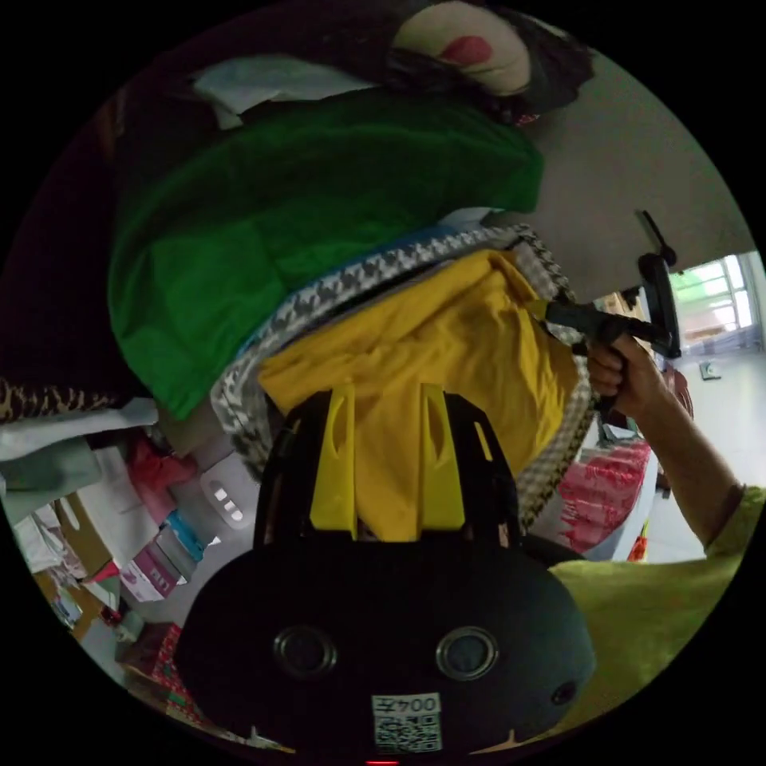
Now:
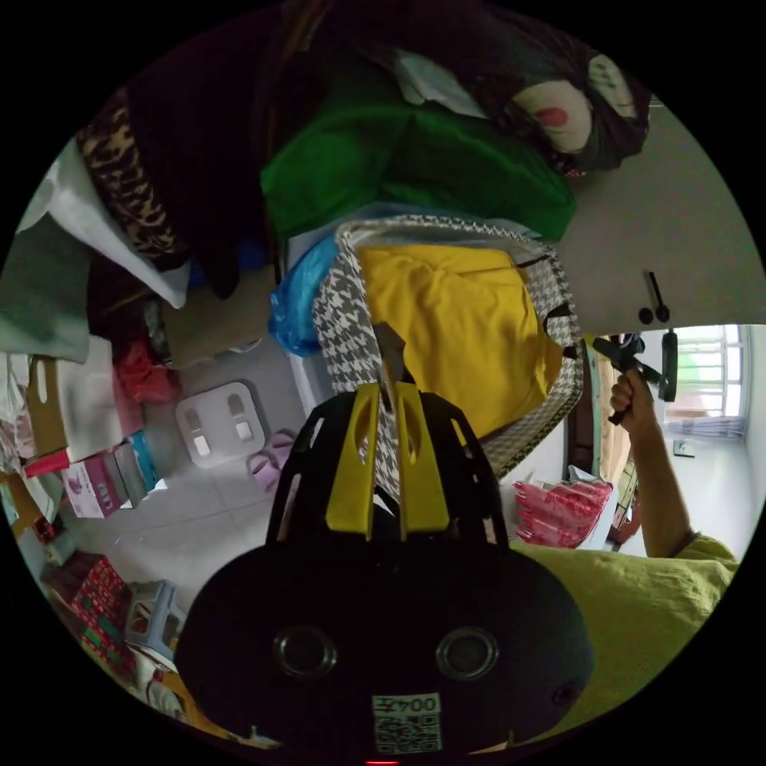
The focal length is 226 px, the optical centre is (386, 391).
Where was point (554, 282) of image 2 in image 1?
[540, 266]
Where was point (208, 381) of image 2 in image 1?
[219, 450]
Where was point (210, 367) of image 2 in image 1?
[217, 438]
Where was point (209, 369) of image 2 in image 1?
[217, 439]
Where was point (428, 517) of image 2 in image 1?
on the gripper
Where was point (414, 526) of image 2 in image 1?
on the gripper
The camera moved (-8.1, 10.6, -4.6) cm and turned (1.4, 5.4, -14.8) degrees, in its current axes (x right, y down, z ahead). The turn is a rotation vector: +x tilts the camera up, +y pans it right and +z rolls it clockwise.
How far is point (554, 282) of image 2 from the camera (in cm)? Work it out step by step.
In image 1: (540, 266)
Lens distortion: too large to triangulate
Depth ≈ 35.8 cm
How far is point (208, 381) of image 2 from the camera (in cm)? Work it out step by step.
In image 1: (219, 450)
Lens distortion: too large to triangulate
Depth ≈ 69.3 cm
